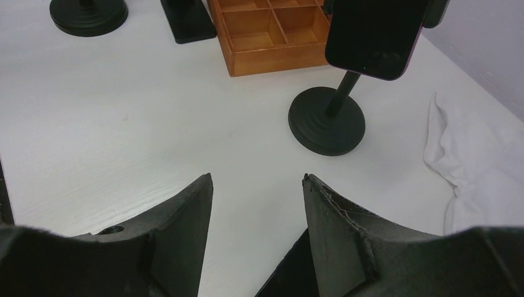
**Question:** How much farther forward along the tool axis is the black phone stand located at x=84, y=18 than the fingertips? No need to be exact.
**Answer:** Still 13 in.

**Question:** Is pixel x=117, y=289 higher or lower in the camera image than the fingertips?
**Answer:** Pixel x=117, y=289 is lower in the camera image.

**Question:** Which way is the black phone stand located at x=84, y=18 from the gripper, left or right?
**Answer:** For the black phone stand located at x=84, y=18, it's left.

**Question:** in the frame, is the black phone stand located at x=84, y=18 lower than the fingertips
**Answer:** No.

